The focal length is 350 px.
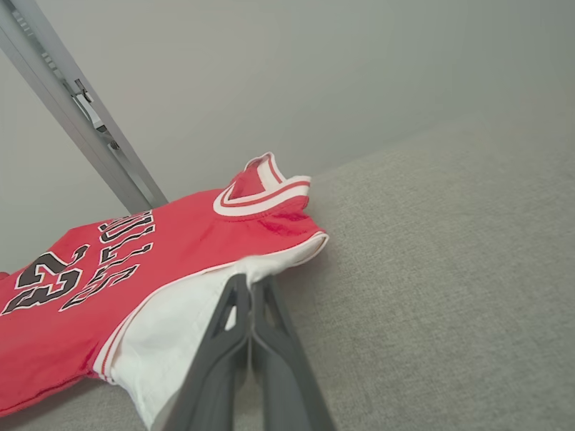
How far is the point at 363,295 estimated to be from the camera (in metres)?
0.199

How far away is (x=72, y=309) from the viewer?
22.5 cm

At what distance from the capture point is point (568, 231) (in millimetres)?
188

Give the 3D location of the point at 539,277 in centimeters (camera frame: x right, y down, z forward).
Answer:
(11.6, 2.9, 17.2)

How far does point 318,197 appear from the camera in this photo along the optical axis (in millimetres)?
307

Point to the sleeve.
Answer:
[173,338]

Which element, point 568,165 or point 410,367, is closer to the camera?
point 410,367

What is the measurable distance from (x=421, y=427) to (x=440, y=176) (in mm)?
176

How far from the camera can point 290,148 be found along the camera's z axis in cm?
60.8

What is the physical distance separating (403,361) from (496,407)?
3.8 centimetres

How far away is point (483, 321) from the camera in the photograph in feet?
0.535

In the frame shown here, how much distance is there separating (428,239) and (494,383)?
91 mm

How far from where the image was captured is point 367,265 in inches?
8.54

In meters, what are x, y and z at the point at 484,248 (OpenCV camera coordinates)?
(0.103, 0.018, 0.196)

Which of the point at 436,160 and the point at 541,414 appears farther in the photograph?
the point at 436,160

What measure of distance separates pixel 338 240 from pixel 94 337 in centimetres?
16.9

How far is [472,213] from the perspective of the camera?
0.727 ft

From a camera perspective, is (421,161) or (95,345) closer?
(95,345)
